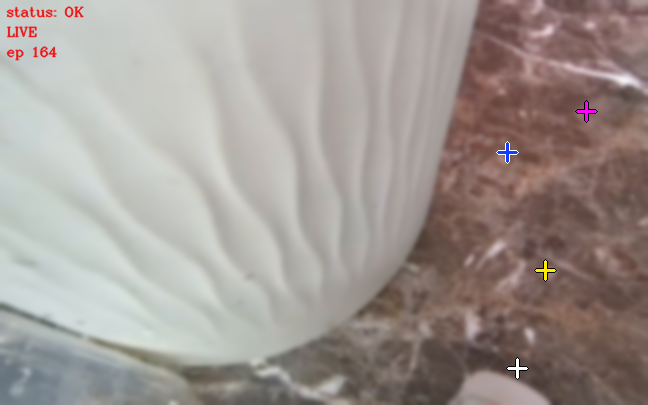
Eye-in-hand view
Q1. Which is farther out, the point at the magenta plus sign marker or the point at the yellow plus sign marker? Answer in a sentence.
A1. Seen from the camera, of the point at the magenta plus sign marker and the point at the yellow plus sign marker the further one is the point at the magenta plus sign marker.

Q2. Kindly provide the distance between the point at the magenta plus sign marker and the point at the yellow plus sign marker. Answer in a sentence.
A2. A string stretched from the point at the magenta plus sign marker to the point at the yellow plus sign marker would measure 12.0 cm.

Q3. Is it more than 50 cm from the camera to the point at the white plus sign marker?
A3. No.

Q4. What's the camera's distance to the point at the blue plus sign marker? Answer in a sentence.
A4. The point at the blue plus sign marker appears at a camera distance of 29.0 cm.

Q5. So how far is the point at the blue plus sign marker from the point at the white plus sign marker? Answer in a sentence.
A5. The point at the blue plus sign marker and the point at the white plus sign marker are 12.6 cm apart.

